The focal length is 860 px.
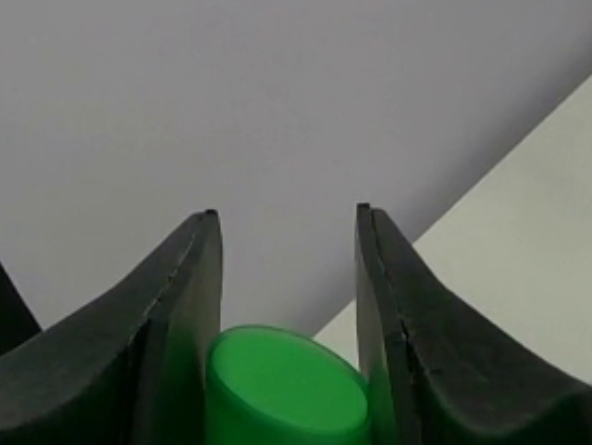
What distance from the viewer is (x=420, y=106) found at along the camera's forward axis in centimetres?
67.2

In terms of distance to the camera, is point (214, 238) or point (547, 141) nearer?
point (214, 238)

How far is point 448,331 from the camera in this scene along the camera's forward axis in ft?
0.304

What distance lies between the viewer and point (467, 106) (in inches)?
27.05

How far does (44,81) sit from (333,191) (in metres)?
0.237

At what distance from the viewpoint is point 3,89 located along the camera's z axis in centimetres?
56.0

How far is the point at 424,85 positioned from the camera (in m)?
0.665

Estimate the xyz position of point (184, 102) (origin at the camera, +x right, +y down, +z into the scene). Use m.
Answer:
(-0.079, -0.086, 0.606)

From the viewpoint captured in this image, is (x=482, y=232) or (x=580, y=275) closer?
(x=580, y=275)

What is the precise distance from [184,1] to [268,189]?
0.526 ft

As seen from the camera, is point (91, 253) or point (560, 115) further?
point (560, 115)

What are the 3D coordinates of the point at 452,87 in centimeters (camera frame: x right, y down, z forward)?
(12.6, -10.9, 67.5)

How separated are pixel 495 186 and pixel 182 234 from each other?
1.866 ft

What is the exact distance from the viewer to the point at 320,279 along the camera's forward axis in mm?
709

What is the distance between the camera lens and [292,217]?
67.6 centimetres

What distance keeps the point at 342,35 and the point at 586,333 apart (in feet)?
0.883

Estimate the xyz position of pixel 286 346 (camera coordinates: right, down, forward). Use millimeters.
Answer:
(-1, 18, 126)

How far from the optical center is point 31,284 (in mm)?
625

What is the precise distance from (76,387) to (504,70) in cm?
65.1

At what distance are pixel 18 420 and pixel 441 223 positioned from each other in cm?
63.2

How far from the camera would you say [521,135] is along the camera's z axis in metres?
0.715

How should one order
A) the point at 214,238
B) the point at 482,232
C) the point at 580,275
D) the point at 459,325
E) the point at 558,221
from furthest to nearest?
the point at 482,232, the point at 558,221, the point at 580,275, the point at 214,238, the point at 459,325

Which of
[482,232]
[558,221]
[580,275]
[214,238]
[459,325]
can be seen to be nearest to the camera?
[459,325]
